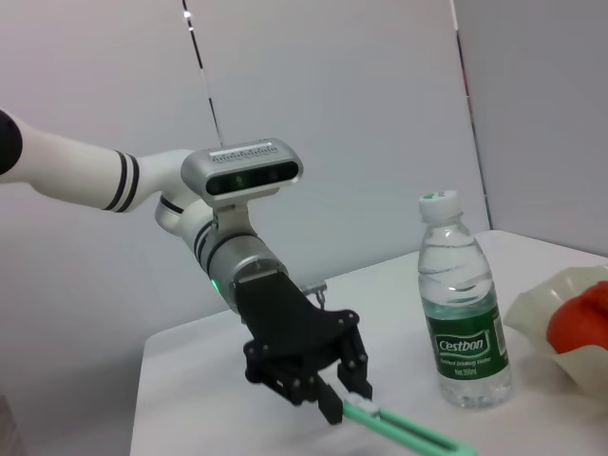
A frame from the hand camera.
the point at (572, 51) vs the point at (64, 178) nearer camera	The point at (64, 178)
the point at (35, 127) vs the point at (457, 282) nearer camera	The point at (457, 282)
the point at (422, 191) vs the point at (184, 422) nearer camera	The point at (184, 422)
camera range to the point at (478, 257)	17.9 in
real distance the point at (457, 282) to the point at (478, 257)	1.0 in
